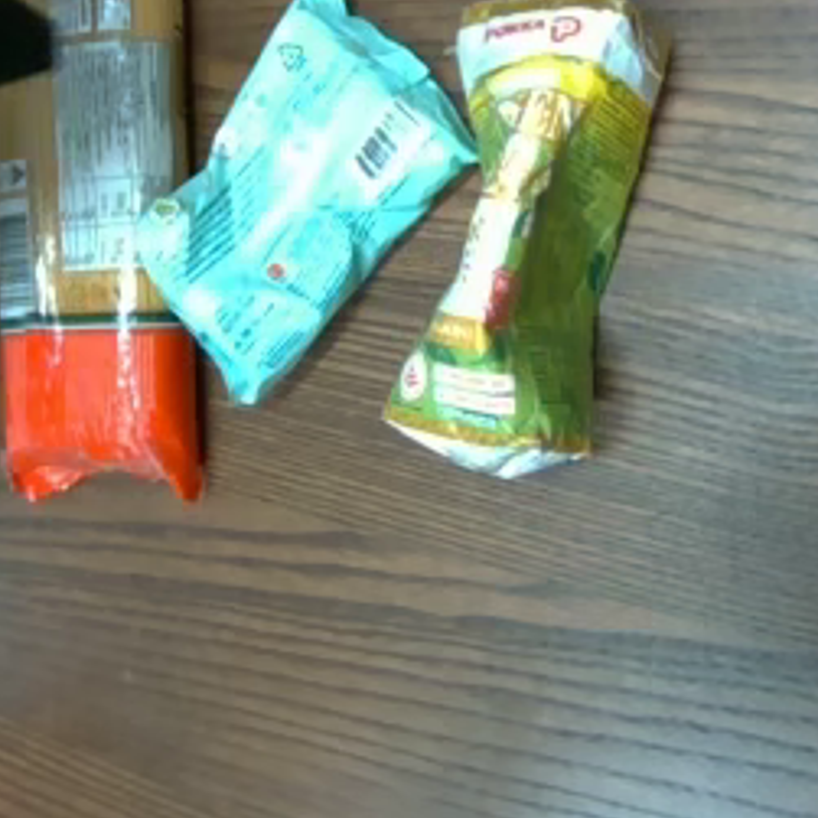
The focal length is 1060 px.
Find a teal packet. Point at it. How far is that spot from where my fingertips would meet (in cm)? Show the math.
Where the fingertips would meet: at (430, 763), depth ~ 9.5 cm
Teal packet: at (347, 141), depth ~ 33.9 cm
Ahead = object depth - fingertip depth = 33.9 - 9.5 = 24.4 cm
Right of the fingertips ~ -2.7 cm
Down from the fingertips ~ -11.0 cm
Straight-line distance = sqrt(ahead**2 + right**2 + down**2) = sqrt(24.4**2 + (-2.7)**2 + (-11.0)**2) = 26.9 cm
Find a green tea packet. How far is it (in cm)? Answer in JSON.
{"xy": [562, 57], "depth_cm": 28.3}
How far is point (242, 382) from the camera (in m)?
0.355
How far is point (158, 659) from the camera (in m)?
0.415
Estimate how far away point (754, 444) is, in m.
0.315
